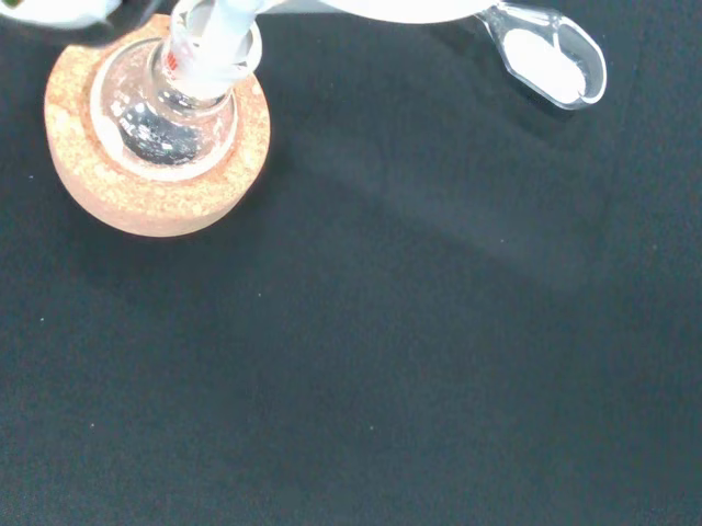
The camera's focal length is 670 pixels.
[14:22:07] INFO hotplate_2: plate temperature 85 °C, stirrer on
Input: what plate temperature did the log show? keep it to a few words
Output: 85 °c
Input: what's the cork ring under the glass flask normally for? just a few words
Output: holding a round-bottomed flask upright
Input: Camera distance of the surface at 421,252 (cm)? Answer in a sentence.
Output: The distance between the lens and the surface at 421,252 is 30.8 cm.
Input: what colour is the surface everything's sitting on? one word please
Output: black
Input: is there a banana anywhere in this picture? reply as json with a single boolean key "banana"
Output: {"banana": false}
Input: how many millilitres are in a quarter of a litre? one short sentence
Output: a quarter of a litre is 250 millilitres.
